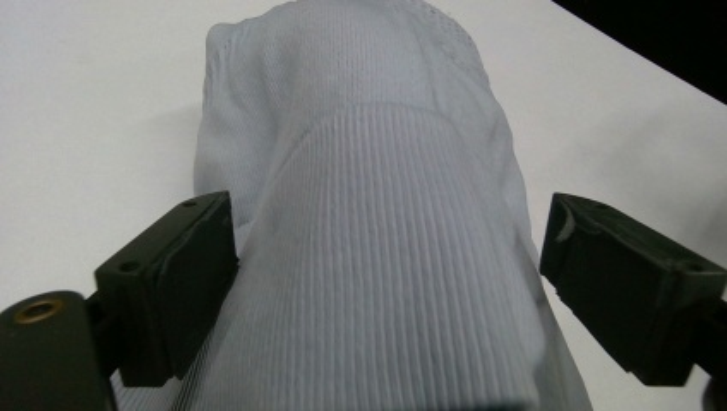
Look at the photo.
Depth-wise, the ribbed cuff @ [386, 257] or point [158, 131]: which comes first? Should be the ribbed cuff @ [386, 257].
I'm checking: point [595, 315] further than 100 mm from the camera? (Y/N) N.
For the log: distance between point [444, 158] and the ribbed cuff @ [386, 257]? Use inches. I'd say 1.1 in.
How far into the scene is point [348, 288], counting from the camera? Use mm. Around 65 mm.
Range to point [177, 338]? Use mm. 69 mm, roughly.
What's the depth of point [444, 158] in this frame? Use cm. Estimated at 8.0 cm.
